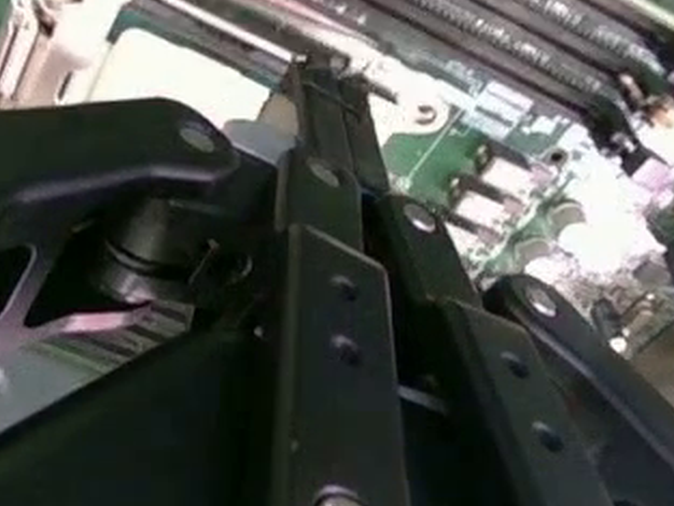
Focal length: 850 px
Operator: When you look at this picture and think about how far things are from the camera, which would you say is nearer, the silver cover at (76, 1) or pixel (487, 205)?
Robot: silver cover at (76, 1)
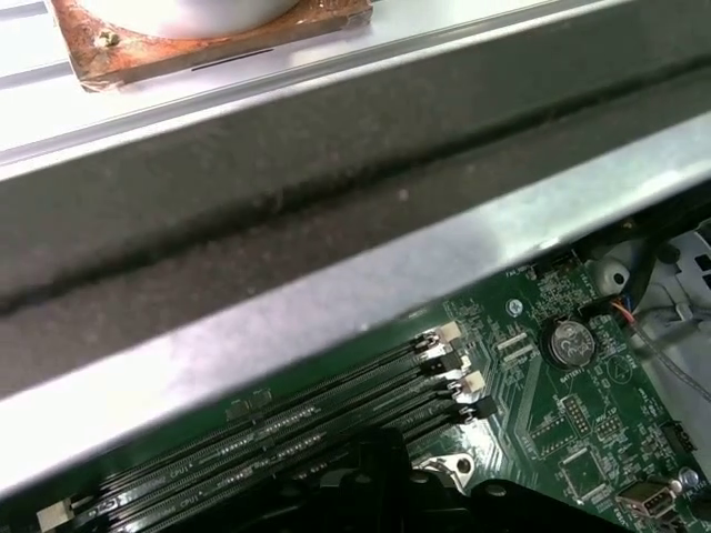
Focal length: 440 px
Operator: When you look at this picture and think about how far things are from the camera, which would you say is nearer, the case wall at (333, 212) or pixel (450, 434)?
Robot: case wall at (333, 212)
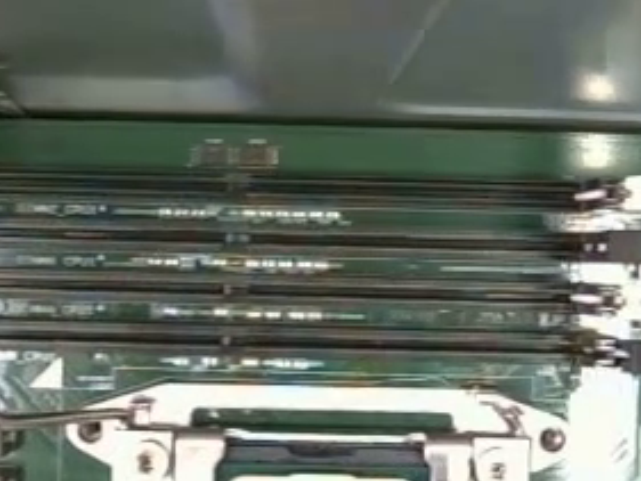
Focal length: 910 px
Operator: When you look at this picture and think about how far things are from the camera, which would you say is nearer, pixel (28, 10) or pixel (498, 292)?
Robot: pixel (28, 10)
